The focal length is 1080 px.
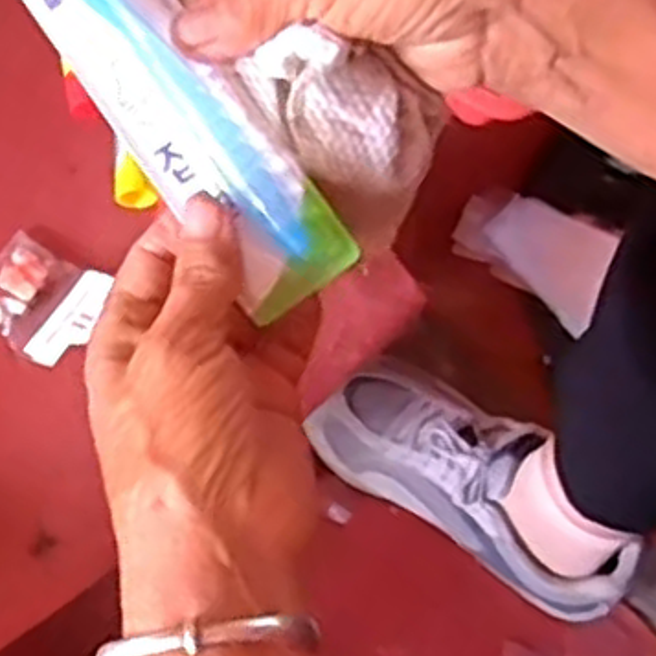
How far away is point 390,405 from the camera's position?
760 mm

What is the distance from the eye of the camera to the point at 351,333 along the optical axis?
668 millimetres

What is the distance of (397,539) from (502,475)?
109mm

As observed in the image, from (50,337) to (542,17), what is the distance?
0.351m

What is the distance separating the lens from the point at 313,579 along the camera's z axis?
77.4 centimetres

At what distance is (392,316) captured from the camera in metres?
0.677

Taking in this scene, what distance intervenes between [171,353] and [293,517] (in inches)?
2.31

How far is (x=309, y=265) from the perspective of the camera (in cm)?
33.2

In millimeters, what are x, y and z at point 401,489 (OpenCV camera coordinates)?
(47, 110, 758)

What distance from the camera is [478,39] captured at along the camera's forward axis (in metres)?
0.329

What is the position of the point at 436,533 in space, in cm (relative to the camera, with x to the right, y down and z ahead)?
(7.2, 14.2, 77.3)

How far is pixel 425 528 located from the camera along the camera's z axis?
775 mm

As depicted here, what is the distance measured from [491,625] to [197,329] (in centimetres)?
53.0

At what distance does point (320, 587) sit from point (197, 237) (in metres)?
0.495

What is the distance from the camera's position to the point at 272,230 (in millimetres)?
328

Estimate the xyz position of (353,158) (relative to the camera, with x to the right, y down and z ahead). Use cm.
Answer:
(0.7, -5.4, 34.5)

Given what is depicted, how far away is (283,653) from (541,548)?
0.455 meters

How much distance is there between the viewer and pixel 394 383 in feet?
2.528
